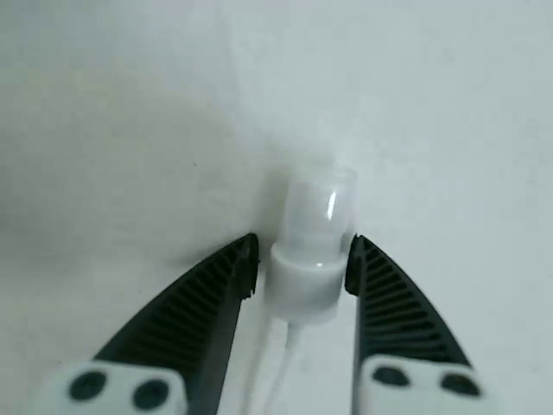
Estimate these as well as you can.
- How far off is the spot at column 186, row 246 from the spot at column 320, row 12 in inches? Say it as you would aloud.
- three inches
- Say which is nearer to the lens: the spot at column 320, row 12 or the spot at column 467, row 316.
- the spot at column 320, row 12
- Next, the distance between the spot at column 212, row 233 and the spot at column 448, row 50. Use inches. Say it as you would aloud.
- four inches
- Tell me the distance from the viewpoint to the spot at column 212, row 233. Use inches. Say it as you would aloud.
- five inches
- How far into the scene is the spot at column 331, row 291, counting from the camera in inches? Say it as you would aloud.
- five inches
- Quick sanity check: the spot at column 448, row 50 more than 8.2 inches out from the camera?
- nope
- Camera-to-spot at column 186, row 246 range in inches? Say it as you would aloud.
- five inches
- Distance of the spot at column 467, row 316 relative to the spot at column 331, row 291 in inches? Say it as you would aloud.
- three inches
